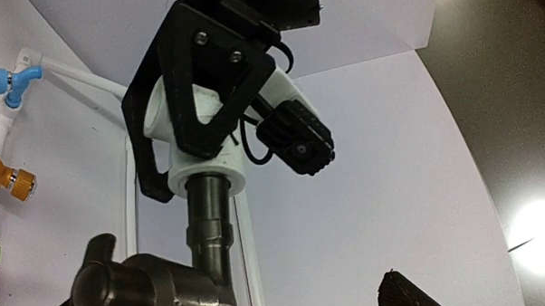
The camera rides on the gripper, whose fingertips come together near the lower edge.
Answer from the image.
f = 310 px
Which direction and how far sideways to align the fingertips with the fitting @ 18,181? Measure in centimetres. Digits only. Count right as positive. -28.6
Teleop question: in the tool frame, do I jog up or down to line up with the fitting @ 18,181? down
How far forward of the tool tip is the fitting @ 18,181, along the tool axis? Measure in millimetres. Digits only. 193
